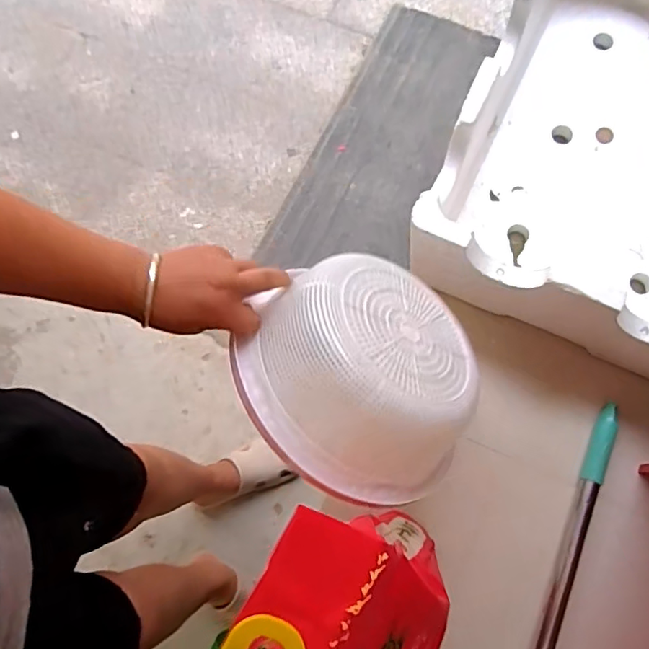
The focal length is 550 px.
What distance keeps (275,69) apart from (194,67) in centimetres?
22.8

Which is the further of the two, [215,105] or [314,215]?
[215,105]

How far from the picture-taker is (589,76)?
83.5 cm

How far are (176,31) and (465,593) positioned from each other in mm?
1616

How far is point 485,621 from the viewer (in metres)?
0.66

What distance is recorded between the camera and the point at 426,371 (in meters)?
0.52

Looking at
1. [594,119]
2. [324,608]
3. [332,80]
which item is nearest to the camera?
[324,608]

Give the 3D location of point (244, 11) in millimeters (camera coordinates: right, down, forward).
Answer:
(-208, -867, 1656)

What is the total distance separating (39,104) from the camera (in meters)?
1.61

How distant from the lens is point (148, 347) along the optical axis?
139.7cm

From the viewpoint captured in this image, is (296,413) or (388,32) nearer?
(296,413)

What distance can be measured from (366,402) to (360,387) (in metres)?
0.01

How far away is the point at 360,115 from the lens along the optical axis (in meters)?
1.55

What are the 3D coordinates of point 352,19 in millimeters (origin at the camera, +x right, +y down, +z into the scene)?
(93, -861, 1647)

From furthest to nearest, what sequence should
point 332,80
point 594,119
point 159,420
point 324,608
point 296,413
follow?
point 332,80 > point 159,420 > point 594,119 > point 296,413 > point 324,608

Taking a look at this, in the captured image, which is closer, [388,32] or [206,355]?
[206,355]

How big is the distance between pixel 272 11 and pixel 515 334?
1369 mm

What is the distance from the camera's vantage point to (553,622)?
2.037 feet

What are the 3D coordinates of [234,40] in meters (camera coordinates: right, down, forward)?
(-0.236, -0.778, 1.636)

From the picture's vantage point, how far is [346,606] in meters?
0.35

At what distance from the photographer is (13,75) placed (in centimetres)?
167.8

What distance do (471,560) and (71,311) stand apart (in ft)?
3.88

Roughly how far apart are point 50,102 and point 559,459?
1578mm
